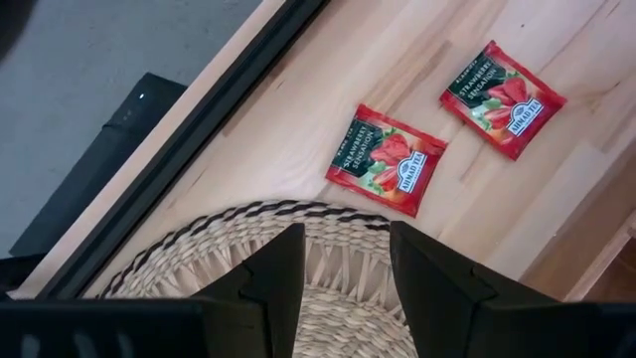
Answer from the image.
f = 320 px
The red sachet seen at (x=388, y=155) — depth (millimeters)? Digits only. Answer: 247
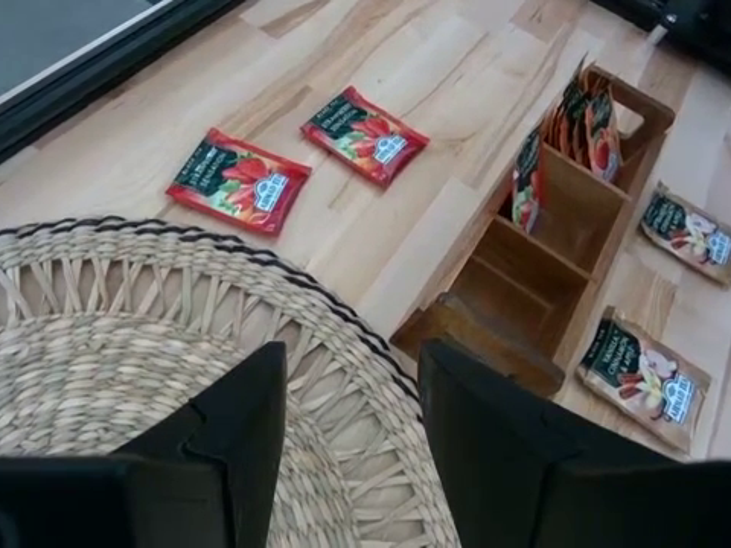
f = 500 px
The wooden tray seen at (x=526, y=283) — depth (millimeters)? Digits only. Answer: 307
